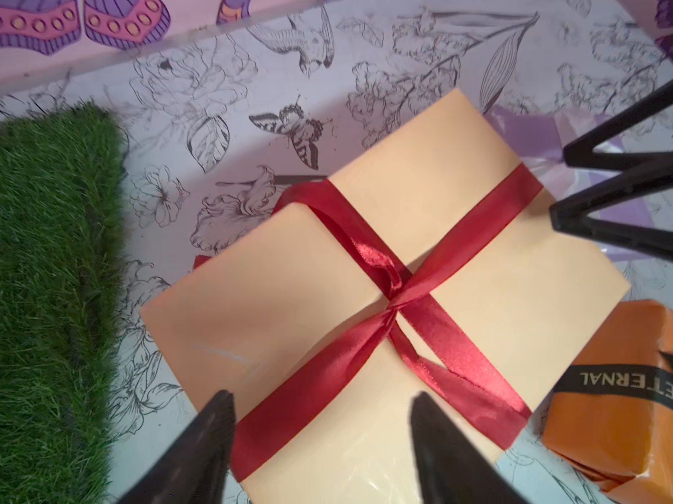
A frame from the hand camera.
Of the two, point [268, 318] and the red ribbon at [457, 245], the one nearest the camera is point [268, 318].
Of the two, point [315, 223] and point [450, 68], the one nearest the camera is point [315, 223].
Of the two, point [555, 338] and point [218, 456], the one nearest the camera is point [218, 456].
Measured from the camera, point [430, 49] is 388 millimeters away.
